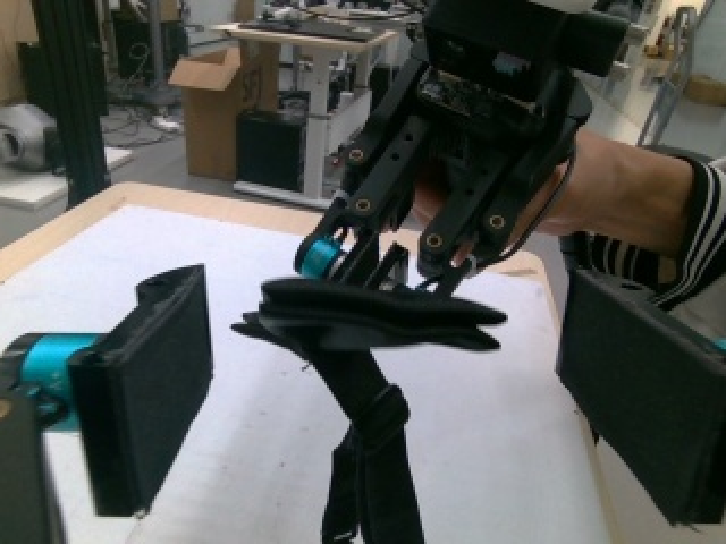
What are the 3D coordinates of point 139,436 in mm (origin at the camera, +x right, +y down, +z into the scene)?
(-33, 24, 70)

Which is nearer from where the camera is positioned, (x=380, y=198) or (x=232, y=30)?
(x=380, y=198)

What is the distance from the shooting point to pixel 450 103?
0.601ft

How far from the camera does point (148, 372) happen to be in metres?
0.073

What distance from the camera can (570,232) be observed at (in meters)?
0.275

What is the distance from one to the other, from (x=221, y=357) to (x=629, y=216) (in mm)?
294

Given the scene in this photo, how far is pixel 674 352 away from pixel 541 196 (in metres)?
0.143

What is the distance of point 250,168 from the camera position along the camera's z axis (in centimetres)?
219.2

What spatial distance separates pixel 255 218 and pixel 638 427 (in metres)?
0.592

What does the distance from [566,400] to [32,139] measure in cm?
230.3

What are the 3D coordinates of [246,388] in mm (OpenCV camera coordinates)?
(-87, 86, 359)

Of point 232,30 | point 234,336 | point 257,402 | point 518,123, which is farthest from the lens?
point 232,30

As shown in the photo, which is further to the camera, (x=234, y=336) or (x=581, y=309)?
(x=234, y=336)

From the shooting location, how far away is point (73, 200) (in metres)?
1.316

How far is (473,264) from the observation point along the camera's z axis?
0.593 feet

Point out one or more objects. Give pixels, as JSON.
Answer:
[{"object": "strap", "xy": [366, 452]}]

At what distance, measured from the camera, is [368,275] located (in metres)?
0.181

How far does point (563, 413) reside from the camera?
14.95 inches
